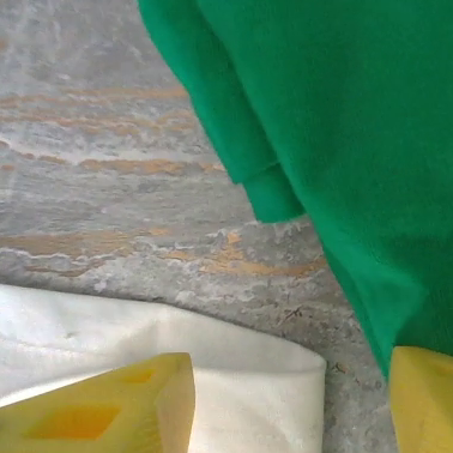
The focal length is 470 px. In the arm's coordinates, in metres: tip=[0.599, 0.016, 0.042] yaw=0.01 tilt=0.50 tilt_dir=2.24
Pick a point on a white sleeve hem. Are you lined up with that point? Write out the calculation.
White sleeve hem: pixel (255, 403)
Going straight down, the gripper lands at: (316, 339)
Offset right in the image ≈ -0.015 m
Offset up in the image ≈ -0.017 m
Image right, in the arm's axes = (cos(yaw), sin(yaw)) = (cos(0.01), sin(0.01)) = (1.000, 0.010)
Image up, in the arm's axes = (-sin(yaw), cos(yaw)) = (-0.010, 1.000)
Move = offset right · image right + offset up · image up = -0.015 · (1.000, 0.010) + (-0.017) · (-0.010, 1.000) = (-0.015, -0.017) m
Target = tip + move = (0.599, 0.016) + (-0.015, -0.017) = (0.584, -0.001) m
Distance to move = √((-0.015)² + (-0.017)²) = 0.023 m
Lined up (within 0.02 m)? 0.023 ≥ 0.02, so no
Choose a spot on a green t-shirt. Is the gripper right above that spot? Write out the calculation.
Green t-shirt: pixel (441, 86)
Going straight down, the gripper lands at: (316, 339)
Offset right in the image ≈ 0.029 m
Offset up in the image ≈ 0.054 m
Image right, in the arm's axes = (cos(yaw), sin(yaw)) = (cos(0.01), sin(0.01)) = (1.000, 0.010)
Image up, in the arm's axes = (-sin(yaw), cos(yaw)) = (-0.010, 1.000)
Move = offset right · image right + offset up · image up = 0.029 · (1.000, 0.010) + 0.054 · (-0.010, 1.000) = (0.028, 0.054) m
Target = tip + move = (0.599, 0.016) + (0.028, 0.054) = (0.627, 0.070) m
Distance to move = √(0.028² + 0.054²) = 0.061 m
Lined up (within 0.02 m)? 0.061 ≥ 0.02, so no
